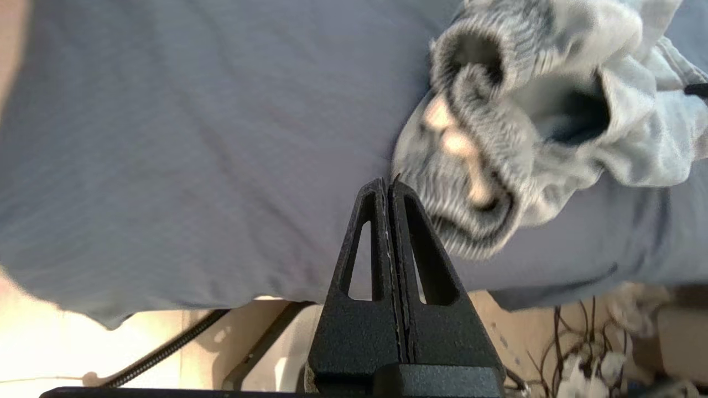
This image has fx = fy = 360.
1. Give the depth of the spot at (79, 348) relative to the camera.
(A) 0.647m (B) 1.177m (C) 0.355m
(A) 0.647m
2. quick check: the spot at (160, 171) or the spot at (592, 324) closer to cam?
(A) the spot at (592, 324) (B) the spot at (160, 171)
(B) the spot at (160, 171)
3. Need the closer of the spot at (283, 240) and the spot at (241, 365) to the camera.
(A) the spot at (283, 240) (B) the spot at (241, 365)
(A) the spot at (283, 240)
